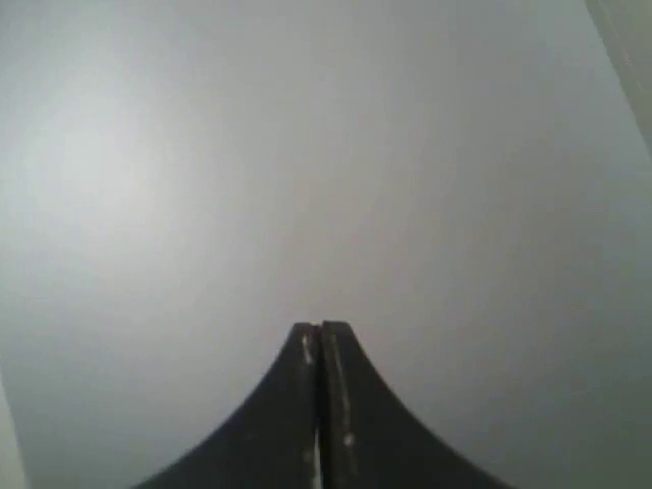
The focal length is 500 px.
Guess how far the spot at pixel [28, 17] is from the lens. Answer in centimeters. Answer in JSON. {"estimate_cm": 32.4}
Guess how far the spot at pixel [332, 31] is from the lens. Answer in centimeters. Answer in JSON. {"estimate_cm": 32.8}
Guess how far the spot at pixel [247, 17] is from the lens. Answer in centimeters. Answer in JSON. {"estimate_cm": 32.8}
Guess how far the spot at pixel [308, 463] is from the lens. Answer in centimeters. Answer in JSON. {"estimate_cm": 6.5}
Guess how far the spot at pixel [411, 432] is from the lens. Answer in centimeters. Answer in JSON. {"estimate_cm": 7.3}
